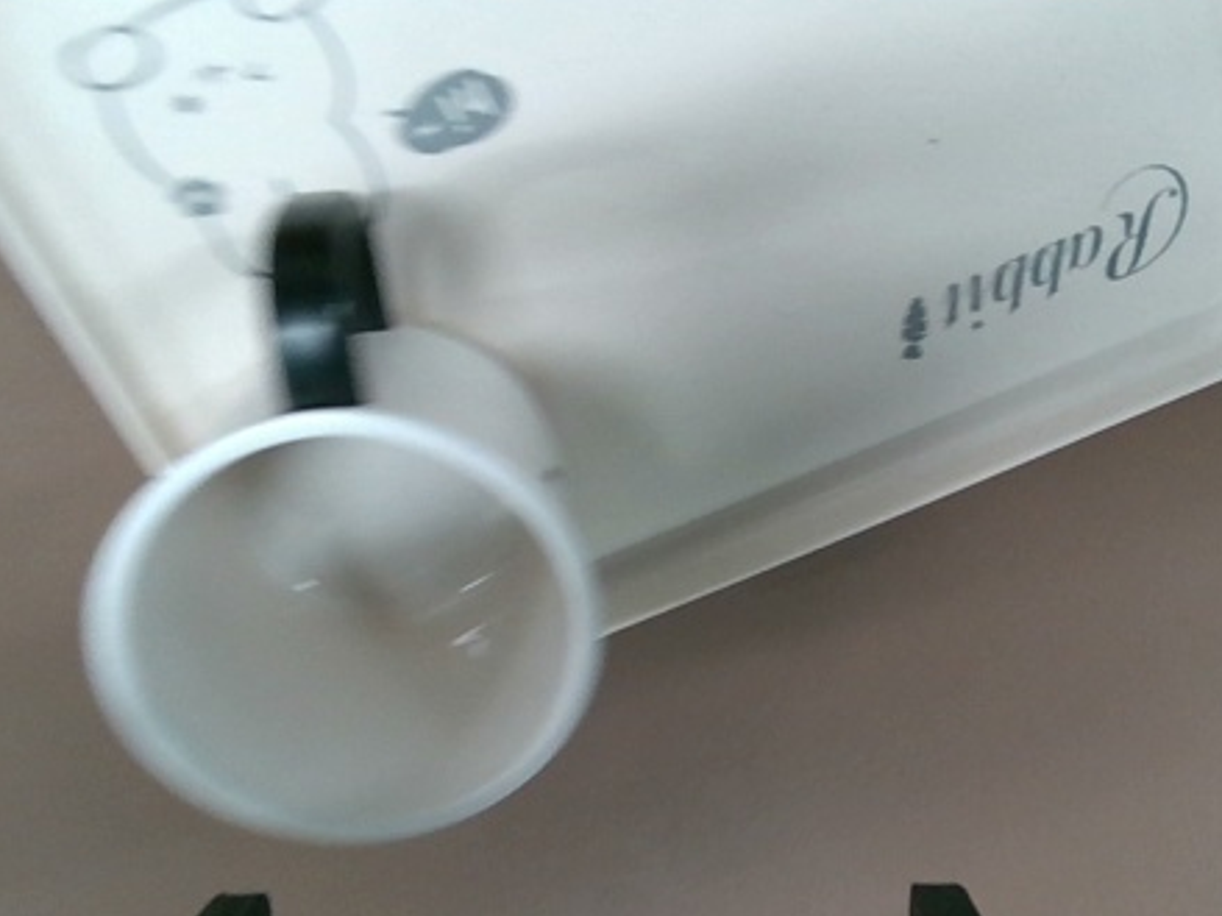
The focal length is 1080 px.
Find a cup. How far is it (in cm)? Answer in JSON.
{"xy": [343, 616], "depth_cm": 28.3}
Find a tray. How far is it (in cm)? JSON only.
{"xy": [858, 165], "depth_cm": 27.3}
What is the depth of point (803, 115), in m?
0.266
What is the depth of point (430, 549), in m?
0.289
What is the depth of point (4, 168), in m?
0.242
